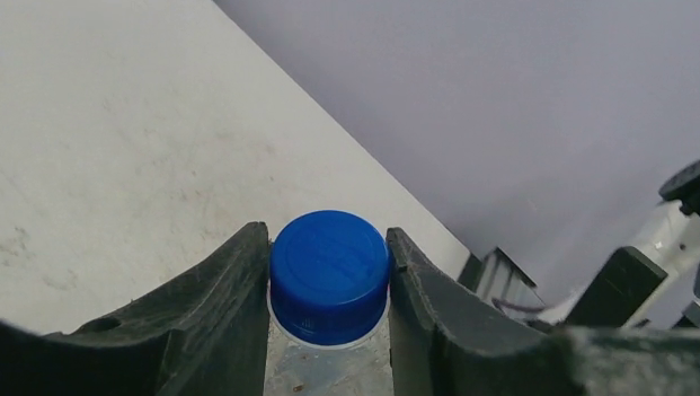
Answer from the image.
The distance from the camera to the surface at (352, 320) is 5 inches.
Straight-line distance, the surface at (352, 320) to the surface at (263, 315): 1 inch.
Relative to the camera, the surface at (498, 190) sits at a depth of 31 inches.
